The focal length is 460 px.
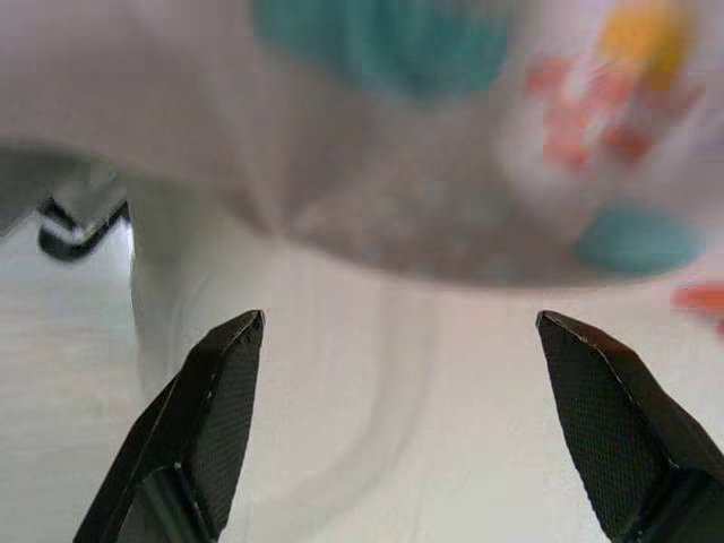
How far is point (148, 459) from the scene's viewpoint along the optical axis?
0.065 meters

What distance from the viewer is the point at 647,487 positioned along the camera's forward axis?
0.228 ft

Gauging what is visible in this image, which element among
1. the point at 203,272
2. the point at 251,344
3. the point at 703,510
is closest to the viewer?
the point at 703,510

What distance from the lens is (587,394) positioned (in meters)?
0.088

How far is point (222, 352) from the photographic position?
0.082m

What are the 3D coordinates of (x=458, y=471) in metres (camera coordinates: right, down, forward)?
(0.038, 0.081, 0.181)

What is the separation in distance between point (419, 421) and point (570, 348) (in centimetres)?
9.1

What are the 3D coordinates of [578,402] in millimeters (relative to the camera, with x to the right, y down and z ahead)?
(43, 27, 92)

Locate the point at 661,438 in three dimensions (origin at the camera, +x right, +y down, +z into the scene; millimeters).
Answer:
(44, 26, 68)

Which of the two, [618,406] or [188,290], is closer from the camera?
[618,406]

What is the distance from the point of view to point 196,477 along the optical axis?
0.068 metres

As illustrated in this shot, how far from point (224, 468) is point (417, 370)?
96mm

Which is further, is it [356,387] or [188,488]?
[356,387]

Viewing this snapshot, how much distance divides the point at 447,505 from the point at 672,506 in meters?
0.132

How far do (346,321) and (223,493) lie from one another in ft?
0.259

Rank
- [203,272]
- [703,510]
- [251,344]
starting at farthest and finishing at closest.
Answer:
[203,272] > [251,344] > [703,510]

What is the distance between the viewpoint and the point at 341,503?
176 millimetres

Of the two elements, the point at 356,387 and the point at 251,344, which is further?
the point at 356,387

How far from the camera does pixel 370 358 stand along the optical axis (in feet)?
0.526

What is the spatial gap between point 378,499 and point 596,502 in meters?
0.113

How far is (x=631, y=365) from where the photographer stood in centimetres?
8.2

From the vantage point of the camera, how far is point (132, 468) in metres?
0.064
